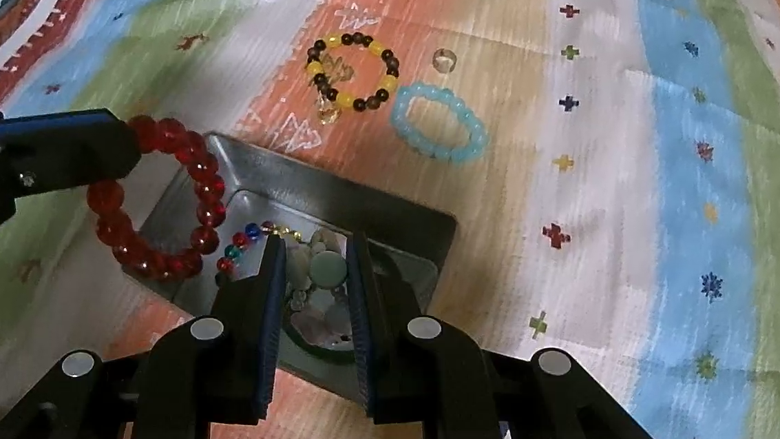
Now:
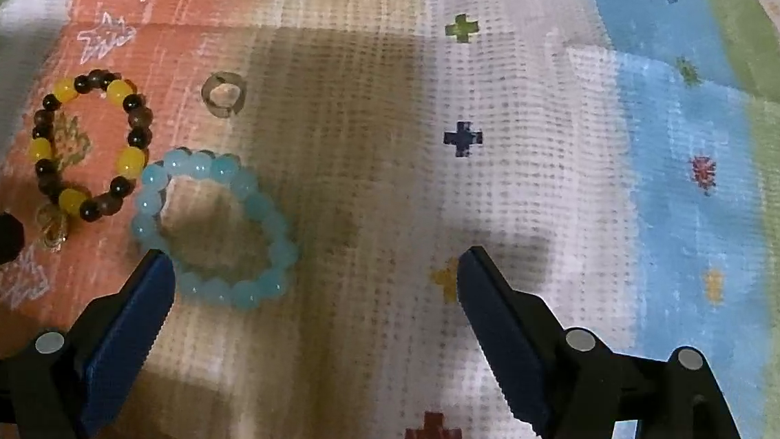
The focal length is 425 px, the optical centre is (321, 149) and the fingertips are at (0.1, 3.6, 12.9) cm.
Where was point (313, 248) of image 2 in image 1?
[494, 139]
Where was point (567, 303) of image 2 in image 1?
[620, 192]
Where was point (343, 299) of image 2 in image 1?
[510, 164]
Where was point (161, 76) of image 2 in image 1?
[402, 46]
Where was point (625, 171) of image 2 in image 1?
[652, 135]
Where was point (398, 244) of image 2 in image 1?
[537, 144]
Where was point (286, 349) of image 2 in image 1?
[478, 183]
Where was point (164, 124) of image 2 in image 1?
[407, 70]
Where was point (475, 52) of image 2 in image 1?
[576, 64]
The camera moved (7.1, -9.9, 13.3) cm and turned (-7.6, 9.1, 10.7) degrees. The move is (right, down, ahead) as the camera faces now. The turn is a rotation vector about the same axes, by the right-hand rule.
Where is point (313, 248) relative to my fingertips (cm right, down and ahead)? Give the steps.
In image 1: (494, 139)
Lens distortion: small
Without the rotation = (494, 139) rotated by (7.6, -9.1, -10.7) degrees = (412, 59)
Disparity in y = 59 - 248 = -189 px
Pixels from centre = 59 - 149 = -90 px
Depth = (focal length * move down - pixels from centre * move ahead) / disparity = (425 * (-9.9) - (-90) * 13.3) / (-189) = (-4207.5 - (-1197)) / (-189) = -3010.5 / (-189) = 15.9 cm
Right of the camera = (x - centre x) * depth / focal length = (313 - 321) * 15.9 / 425 = -0.3 cm
Down from the camera = (y - centre y) * depth / focal length = (248 - 149) * 15.9 / 425 = 3.7 cm
Offset = (right, down, depth) - fingertips = (-0.3, 3.7, 15.9) - (0.1, 3.6, 12.9) = (-0.4, 0.1, 3.0) cm
Between the fingers? no
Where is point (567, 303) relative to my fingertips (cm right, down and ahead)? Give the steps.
In image 1: (620, 192)
Lens distortion: too large to triangulate
Depth: about 13.4 cm
Right of the camera: about 9.4 cm
Down from the camera: about 5.9 cm
Offset = (right, down, depth) - fingertips = (9.4, 5.9, 13.4) - (0.1, 3.6, 12.9) = (9.3, 2.3, 0.5) cm
Between the fingers? no
